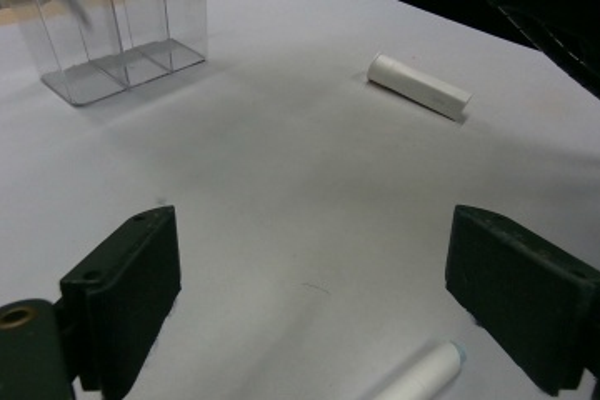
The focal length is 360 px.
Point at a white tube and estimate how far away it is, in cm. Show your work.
Pixel: (442, 97)
Endpoints: (371, 63), (462, 106)
Size in the image = sqrt((462 - 371)**2 + (106 - 63)**2) = 101 px
True size ~ 8.6 cm
Depth = focal length * true size / size in the image = 360 * 8.6 / 101 = 30.7 cm
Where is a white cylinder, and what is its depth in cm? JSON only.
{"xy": [424, 379], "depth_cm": 14.6}
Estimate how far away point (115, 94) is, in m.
0.28
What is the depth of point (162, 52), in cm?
28.8
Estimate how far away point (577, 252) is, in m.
0.22
